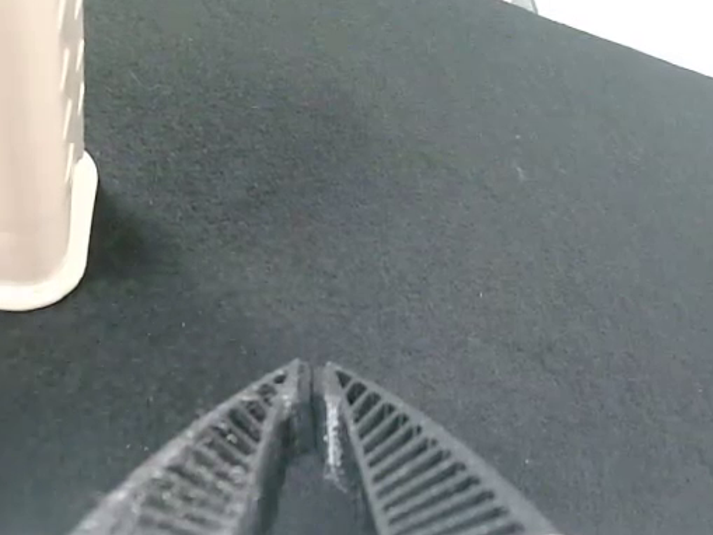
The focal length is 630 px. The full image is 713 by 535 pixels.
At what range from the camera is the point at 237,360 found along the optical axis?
0.645 ft

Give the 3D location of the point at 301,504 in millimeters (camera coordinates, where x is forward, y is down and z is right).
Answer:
(178, 66, -15)

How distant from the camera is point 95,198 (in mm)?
215

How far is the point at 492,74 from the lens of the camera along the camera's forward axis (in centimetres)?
32.4

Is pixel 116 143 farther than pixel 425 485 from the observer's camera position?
Yes

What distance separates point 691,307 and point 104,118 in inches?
9.73

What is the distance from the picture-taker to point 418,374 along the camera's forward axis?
0.697 feet

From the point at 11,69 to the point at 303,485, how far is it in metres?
0.126

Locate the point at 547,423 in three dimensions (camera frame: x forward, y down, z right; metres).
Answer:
(0.216, 0.053, 0.065)

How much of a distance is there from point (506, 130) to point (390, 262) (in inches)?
4.25

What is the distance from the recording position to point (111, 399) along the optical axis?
0.179 metres

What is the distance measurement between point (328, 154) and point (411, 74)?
2.97 inches

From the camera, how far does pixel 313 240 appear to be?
23.2 cm

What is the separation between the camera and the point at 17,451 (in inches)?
6.50

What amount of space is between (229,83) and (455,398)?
15.7 centimetres

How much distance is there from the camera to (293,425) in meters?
0.121

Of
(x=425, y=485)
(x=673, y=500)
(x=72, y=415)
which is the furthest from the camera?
(x=673, y=500)

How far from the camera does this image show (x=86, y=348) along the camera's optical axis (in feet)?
0.608

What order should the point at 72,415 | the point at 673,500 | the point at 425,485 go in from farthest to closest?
the point at 673,500 → the point at 72,415 → the point at 425,485

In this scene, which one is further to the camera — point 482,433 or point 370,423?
point 482,433

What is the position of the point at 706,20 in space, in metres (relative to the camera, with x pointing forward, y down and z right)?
(0.826, -0.321, 0.455)

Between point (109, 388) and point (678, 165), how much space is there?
11.40 inches

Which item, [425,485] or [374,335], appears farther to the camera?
[374,335]
